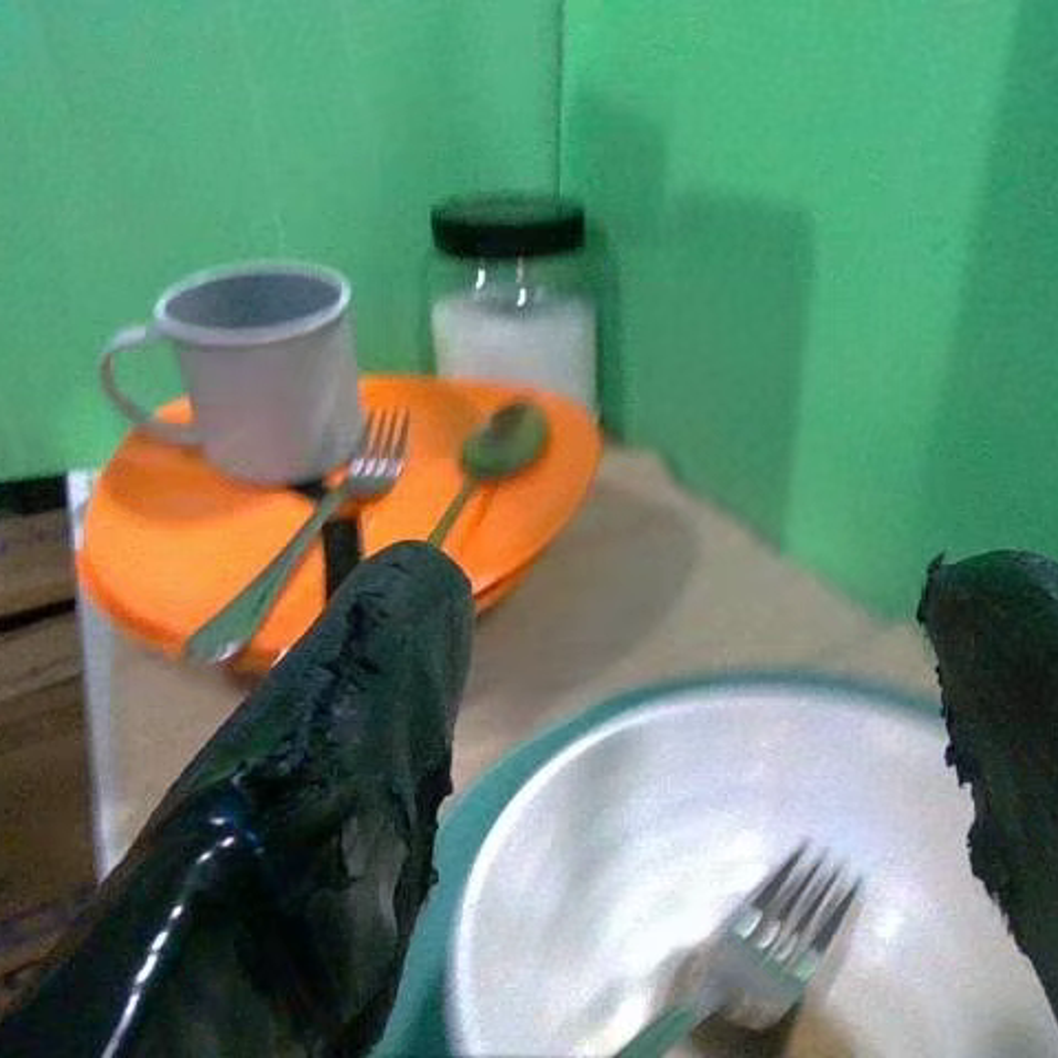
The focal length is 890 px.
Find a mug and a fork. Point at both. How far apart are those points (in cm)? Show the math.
Mug: pixel (258, 435), depth ~ 36.6 cm
Fork: pixel (754, 968), depth ~ 22.3 cm
Gap in the image plane ~ 23.7 cm
Depth gap = 36.6 - 22.3 = 14.3 cm
Distance = sqrt(gap in the image plane**2 + depth gap**2) = sqrt(23.7**2 + 14.3**2) = 27.7 cm
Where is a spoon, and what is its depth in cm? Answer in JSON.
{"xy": [503, 446], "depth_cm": 38.7}
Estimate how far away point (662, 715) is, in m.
0.239
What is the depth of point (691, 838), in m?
0.239
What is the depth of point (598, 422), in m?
0.548
